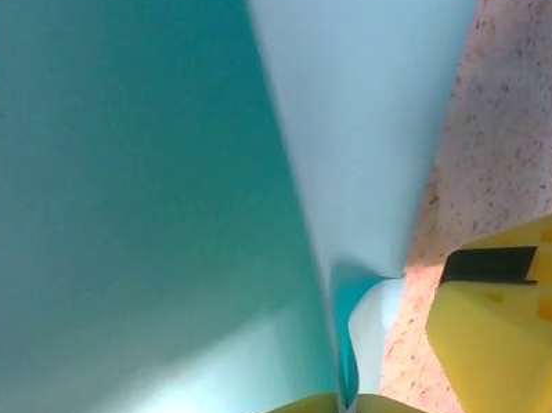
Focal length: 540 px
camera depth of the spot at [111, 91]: 79 mm
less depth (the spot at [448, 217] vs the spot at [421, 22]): The spot at [421, 22]
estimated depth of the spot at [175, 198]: 90 mm
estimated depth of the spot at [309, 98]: 102 mm
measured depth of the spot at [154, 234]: 90 mm
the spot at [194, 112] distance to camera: 88 mm
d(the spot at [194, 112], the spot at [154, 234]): 21 mm
